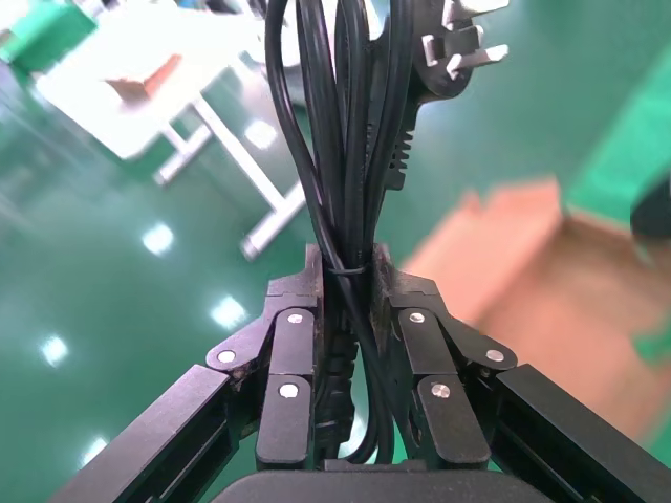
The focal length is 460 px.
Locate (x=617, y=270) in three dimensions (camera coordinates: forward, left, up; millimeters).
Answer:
(523, -318, -22)

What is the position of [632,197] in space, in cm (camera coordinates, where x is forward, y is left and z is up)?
(56.2, -36.0, 6.5)

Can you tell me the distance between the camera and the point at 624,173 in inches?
22.94

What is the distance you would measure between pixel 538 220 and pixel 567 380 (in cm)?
18.4

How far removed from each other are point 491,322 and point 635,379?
151mm

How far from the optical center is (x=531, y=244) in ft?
1.73

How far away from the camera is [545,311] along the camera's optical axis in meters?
0.53

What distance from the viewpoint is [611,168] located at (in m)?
0.59

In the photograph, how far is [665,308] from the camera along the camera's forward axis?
48.4 centimetres

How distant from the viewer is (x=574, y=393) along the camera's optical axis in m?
0.48

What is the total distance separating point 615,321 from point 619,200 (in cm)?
16.0

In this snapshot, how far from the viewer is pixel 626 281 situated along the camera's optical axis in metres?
0.51

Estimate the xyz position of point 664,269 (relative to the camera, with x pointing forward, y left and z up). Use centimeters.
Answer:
(49.8, -35.3, -2.0)

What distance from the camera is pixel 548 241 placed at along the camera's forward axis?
1.817ft

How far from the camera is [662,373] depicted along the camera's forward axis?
17.94 inches
